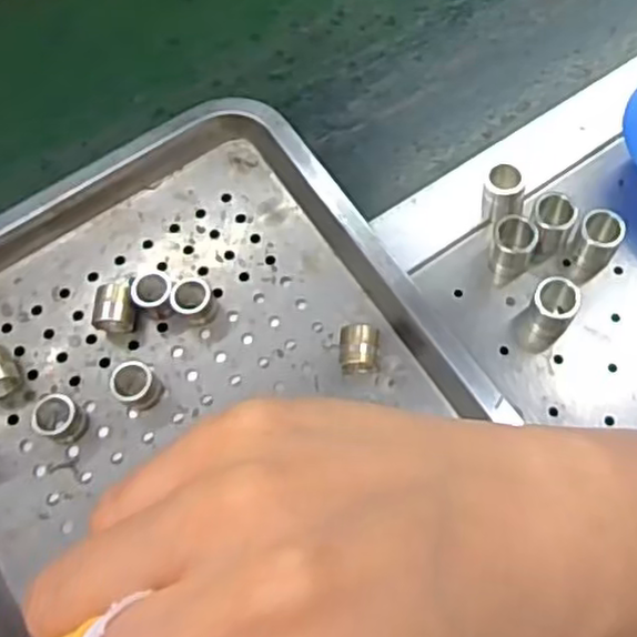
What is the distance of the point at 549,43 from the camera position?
465 mm

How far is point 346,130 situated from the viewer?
1.512ft

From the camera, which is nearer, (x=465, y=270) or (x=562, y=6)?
(x=465, y=270)

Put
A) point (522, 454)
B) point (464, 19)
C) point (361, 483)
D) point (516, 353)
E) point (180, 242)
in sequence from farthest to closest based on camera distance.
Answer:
point (464, 19), point (180, 242), point (516, 353), point (522, 454), point (361, 483)

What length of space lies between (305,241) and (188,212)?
70mm

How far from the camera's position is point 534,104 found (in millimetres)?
450

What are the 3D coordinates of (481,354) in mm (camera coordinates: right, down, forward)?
(84, 18, 392)

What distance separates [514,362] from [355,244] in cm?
10.3

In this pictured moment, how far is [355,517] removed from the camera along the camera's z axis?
0.132m

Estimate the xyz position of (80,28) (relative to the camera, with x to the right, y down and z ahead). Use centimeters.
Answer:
(-15.4, -19.0, 51.2)

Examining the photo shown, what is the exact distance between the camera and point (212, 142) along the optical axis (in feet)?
1.469

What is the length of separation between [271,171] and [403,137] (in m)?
0.082

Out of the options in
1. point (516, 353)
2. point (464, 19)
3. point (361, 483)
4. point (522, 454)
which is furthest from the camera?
point (464, 19)

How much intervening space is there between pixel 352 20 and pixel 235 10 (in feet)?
0.254

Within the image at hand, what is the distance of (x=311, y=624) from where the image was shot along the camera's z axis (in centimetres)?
11.8

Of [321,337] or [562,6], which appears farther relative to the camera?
[562,6]

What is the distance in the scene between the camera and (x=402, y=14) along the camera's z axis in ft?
1.627

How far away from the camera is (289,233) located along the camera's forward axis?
1.406 feet

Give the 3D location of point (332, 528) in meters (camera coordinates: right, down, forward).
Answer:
(0.003, 0.034, 0.128)

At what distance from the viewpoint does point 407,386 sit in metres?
0.391

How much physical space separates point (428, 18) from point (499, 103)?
0.282 feet

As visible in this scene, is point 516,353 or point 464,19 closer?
point 516,353

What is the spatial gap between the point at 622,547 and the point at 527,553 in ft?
0.097
